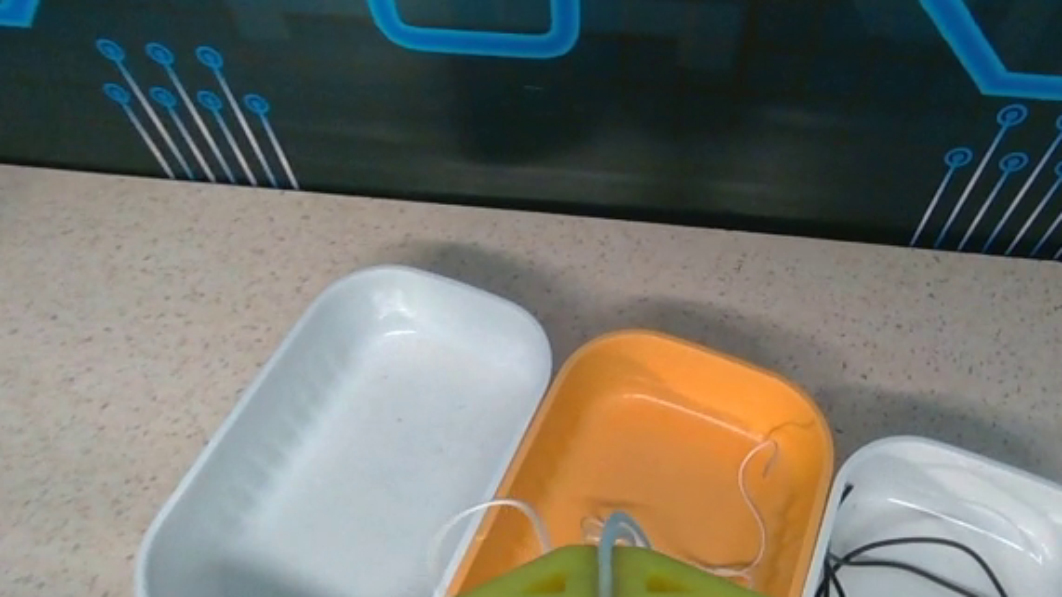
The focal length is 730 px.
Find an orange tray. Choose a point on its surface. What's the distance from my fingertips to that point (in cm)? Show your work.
Where the fingertips would meet: at (608, 586), depth ≈ 9.3 cm
Orange tray: at (646, 428), depth ≈ 47.6 cm
Ahead = object depth - fingertip depth = 47.6 - 9.3 = 38.3 cm
Right of the fingertips ≈ 3.0 cm
Down from the fingertips ≈ 3.9 cm
Total distance = √(ahead² + right² + down²) = √(38.3² + 3.0² + 3.9²) = 38.6 cm
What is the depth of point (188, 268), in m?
0.557
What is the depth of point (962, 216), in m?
0.539
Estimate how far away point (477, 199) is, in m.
0.590
